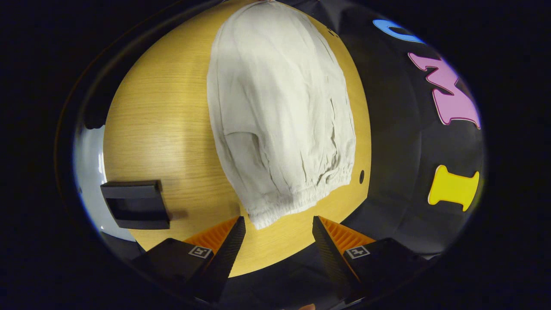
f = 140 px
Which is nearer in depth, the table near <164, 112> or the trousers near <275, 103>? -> Going with the table.
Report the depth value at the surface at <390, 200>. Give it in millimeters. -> Close to 416 mm.
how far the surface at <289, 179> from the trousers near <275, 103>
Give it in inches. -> It comes to 4.7 in.
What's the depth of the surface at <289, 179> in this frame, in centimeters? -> 19.4 cm or so.
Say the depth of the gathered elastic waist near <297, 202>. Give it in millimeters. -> The camera is 213 mm from the gathered elastic waist near <297, 202>.
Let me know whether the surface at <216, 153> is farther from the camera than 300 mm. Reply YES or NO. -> NO
